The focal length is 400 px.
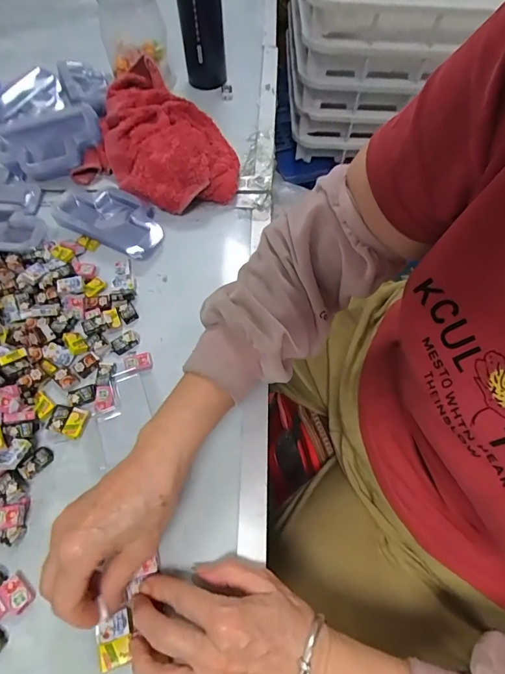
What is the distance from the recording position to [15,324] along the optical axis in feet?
1.407

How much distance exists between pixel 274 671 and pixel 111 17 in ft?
2.776

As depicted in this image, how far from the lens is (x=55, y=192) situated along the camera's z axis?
1.750ft

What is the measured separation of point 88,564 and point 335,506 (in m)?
0.259

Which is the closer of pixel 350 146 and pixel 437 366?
pixel 437 366

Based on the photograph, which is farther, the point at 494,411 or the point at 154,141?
the point at 154,141

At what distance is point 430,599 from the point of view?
36.1cm

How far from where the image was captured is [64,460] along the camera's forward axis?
372 millimetres

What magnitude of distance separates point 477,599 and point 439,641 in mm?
53

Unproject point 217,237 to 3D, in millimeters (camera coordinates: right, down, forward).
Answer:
(-44, -125, 503)

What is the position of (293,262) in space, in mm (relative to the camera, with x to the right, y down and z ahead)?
(33, -62, 326)

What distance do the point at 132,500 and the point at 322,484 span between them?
259mm

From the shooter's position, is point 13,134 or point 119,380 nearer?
point 119,380

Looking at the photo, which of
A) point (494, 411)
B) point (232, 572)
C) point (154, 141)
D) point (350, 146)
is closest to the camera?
point (494, 411)

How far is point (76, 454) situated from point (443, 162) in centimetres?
37.6

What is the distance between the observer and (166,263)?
478mm

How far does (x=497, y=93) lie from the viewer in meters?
0.184

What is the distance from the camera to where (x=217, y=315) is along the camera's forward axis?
32.6 cm

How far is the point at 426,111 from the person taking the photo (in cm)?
22.4

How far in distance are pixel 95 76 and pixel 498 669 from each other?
836 millimetres

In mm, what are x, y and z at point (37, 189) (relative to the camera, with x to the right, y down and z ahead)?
(-289, -198, 533)

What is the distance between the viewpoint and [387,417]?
0.362 meters

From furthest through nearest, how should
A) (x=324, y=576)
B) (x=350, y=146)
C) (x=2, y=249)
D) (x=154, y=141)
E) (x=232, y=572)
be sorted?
(x=350, y=146) → (x=154, y=141) → (x=2, y=249) → (x=324, y=576) → (x=232, y=572)
